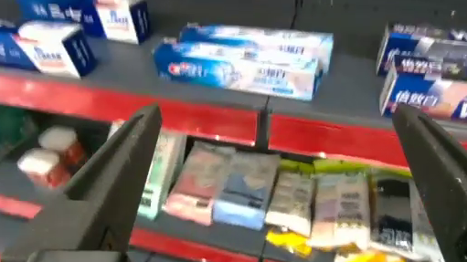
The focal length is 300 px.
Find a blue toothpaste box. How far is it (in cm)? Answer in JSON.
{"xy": [111, 15], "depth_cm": 44.2}
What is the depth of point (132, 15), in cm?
43.1
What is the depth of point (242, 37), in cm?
38.5
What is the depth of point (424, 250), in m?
0.53
